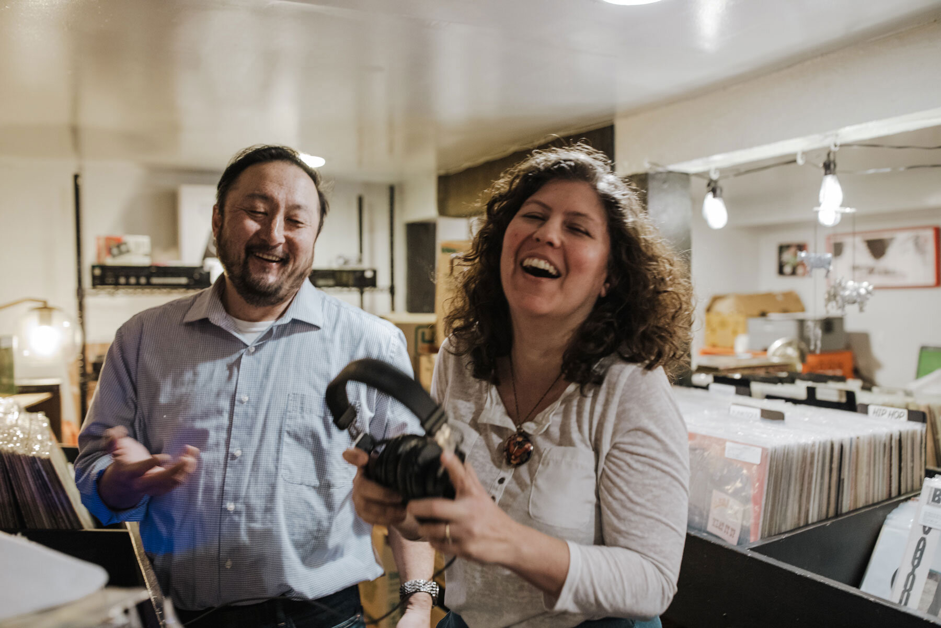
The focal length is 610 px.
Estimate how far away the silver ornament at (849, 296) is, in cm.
339.8
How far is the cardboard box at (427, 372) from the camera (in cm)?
405.1
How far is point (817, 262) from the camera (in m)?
3.203
